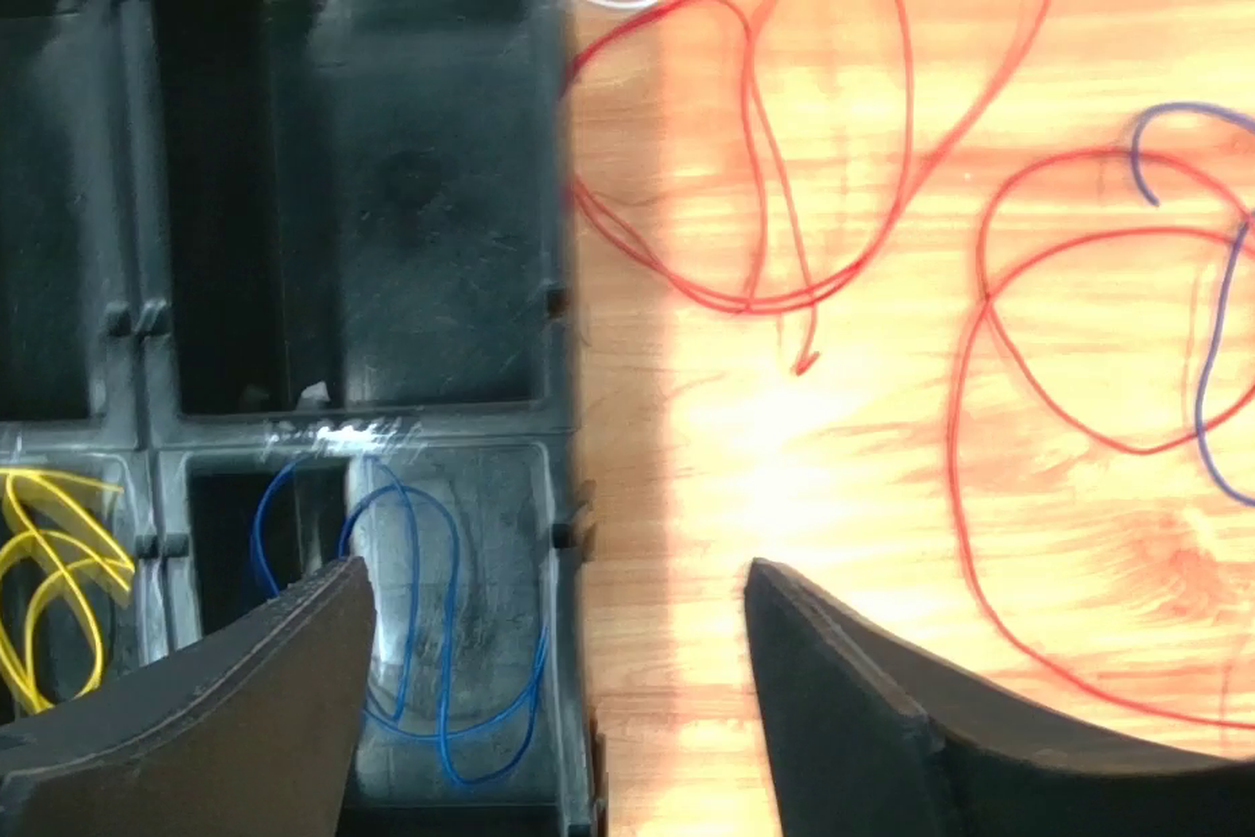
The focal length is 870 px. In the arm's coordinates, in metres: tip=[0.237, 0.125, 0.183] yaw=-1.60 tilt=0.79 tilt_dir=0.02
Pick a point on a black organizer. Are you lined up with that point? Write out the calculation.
Black organizer: at (135, 238)
Where the gripper would land if lowered vertically: (581, 514)
Gap right in the image ≈ -0.119 m
Gap up in the image ≈ 0.077 m
Image right, in the arm's axes = (cos(yaw), sin(yaw)) = (cos(-1.60), sin(-1.60)) = (-0.029, -1.000)
Image up, in the arm's axes = (-sin(yaw), cos(yaw)) = (1.000, -0.029)
Move = gap right × image right + gap up × image up = -0.119 × (-0.029, -1.000) + 0.077 × (1.000, -0.029) = (0.080, 0.117) m
Target = tip + move = (0.237, 0.125) + (0.080, 0.117) = (0.317, 0.242) m
Distance to move = √(0.080² + 0.117²) = 0.142 m
Lined up (within 0.02 m)? 0.142 ≥ 0.02, so no
